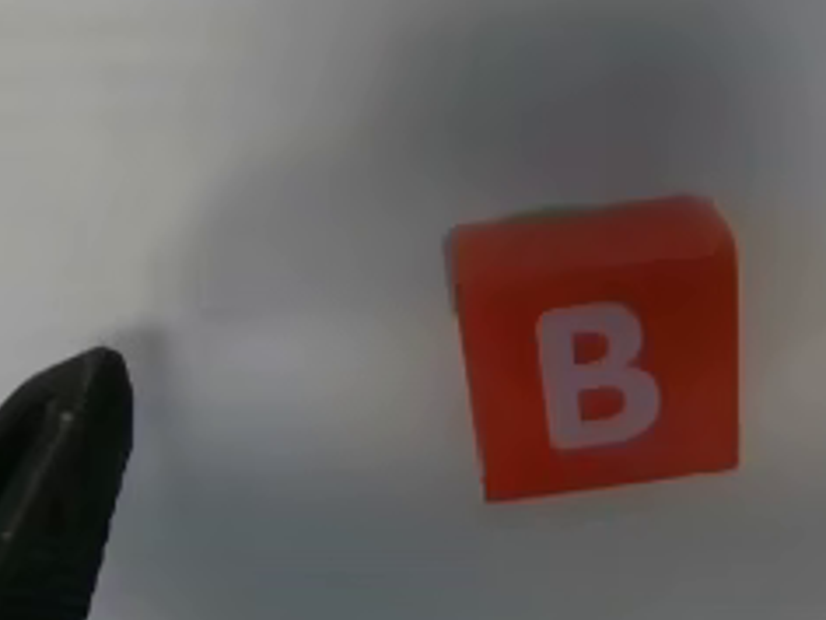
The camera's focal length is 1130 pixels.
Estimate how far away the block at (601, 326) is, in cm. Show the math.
Real size ≈ 3.1 cm
Edge pixels: (586, 210), (623, 481)
Apparent size = √((623 − 586)² + (481 − 210)²) = 274 px
Distance from the camera = focal length × real size / apparent size = 1130 × 3.1 / 274 = 12.8 cm
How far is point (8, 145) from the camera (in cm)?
12.2
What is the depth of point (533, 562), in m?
0.154
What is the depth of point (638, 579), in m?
0.156
